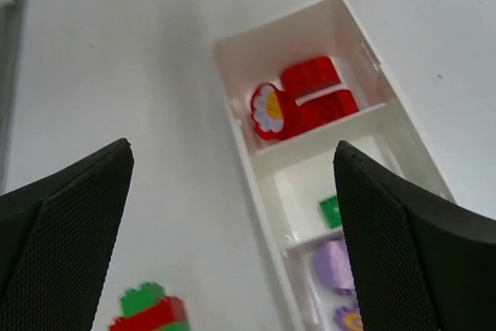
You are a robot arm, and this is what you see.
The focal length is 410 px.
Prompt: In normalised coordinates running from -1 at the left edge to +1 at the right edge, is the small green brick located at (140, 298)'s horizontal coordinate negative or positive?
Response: negative

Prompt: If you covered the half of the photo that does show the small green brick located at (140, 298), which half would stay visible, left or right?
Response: right

